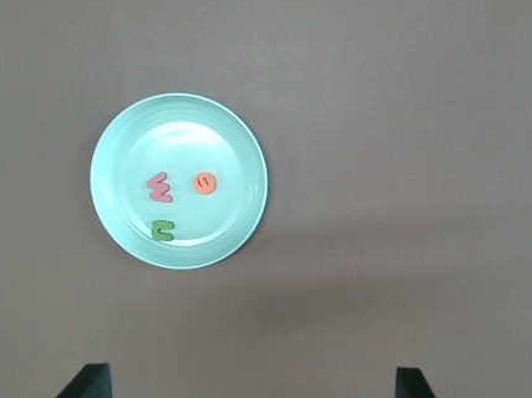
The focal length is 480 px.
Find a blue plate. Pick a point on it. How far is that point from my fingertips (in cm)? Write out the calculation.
Where the fingertips would meet: pixel (257, 377), depth ≈ 16.4 cm
Blue plate: pixel (177, 169), depth ≈ 56.1 cm
Forward = object depth - fingertip depth = 56.1 - 16.4 = 39.7 cm
Right of the fingertips ≈ -12.0 cm
Down from the fingertips ≈ -9.8 cm
Total distance = sqrt(forward^2 + right^2 + down^2) = sqrt(39.7^2 + (-12.0)^2 + (-9.8)^2) = 42.6 cm
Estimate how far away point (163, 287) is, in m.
0.581
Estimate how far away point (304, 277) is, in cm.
58.1
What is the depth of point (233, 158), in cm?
55.9
